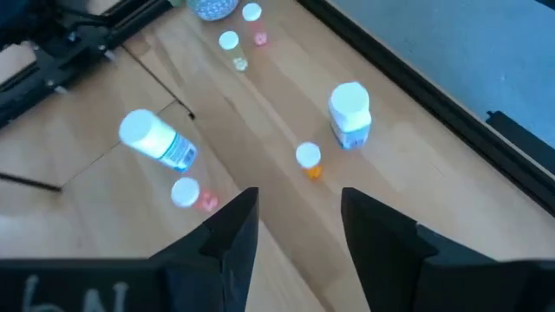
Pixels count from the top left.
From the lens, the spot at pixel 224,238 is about 7 cm away.
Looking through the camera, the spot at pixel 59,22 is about 47 cm away.
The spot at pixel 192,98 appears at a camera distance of 45 cm.
